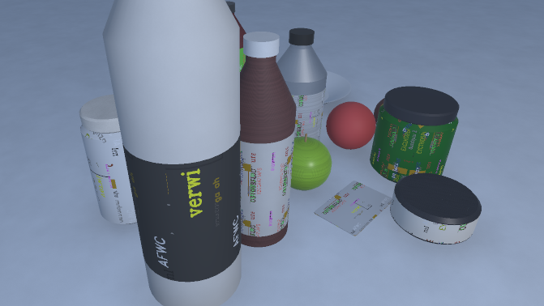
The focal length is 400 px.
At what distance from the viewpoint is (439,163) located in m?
0.496

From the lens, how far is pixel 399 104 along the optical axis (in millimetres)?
478

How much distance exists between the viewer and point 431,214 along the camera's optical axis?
41.6 centimetres

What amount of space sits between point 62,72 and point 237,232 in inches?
26.14

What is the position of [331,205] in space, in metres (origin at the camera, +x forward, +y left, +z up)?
(0.475, -0.069, -0.060)

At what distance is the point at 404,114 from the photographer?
47.0cm

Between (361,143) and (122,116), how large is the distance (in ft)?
1.210

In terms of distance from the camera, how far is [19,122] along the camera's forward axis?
616 millimetres

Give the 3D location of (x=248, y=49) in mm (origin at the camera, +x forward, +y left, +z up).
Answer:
(324, 19, 84)

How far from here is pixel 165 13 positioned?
8.60 inches

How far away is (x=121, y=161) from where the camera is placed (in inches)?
15.07

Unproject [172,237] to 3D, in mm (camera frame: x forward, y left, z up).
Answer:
(297, 75, -63)

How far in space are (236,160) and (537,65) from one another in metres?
0.856

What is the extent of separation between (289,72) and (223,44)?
0.253 metres

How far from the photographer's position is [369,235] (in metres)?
0.436

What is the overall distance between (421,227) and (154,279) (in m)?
0.266

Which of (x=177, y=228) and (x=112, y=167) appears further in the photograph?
(x=112, y=167)

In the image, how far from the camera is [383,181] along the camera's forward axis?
1.703 ft

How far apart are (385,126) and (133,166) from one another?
32.0 centimetres
